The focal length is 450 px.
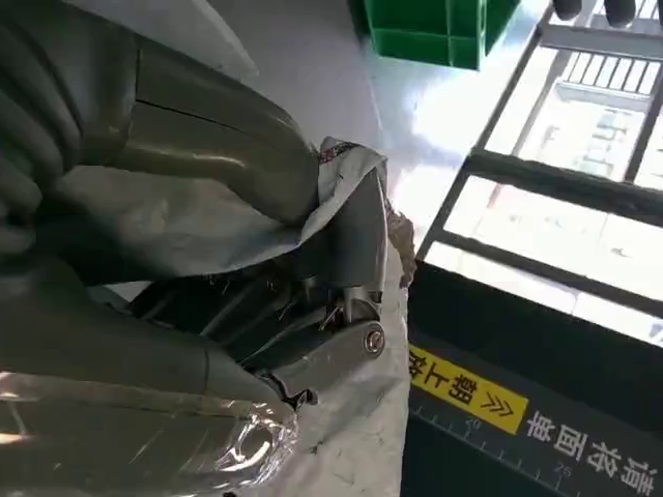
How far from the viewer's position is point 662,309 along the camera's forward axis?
2.14 meters

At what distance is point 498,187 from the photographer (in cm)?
265.7

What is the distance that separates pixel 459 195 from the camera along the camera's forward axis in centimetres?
272.9

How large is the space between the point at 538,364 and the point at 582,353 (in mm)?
25

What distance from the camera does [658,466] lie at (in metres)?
0.21

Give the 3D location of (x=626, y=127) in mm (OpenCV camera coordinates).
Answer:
(1689, -692, 2503)

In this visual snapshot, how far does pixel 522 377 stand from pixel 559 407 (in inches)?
0.94

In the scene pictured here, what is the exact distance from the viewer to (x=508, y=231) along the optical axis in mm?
2567

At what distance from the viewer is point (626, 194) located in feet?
7.63

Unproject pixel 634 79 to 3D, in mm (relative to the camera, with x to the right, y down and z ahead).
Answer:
(1747, -977, 2516)

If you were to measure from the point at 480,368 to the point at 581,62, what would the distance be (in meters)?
3.01

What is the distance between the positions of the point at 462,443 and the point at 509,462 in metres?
0.03

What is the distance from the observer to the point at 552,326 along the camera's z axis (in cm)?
25.9

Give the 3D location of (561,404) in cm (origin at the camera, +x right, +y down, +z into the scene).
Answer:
(12.4, 8.4, 23.6)

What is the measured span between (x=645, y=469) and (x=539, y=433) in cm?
4.9

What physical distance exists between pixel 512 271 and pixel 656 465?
247.0 centimetres

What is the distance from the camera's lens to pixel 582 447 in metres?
0.22

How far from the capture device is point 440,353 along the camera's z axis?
0.27m
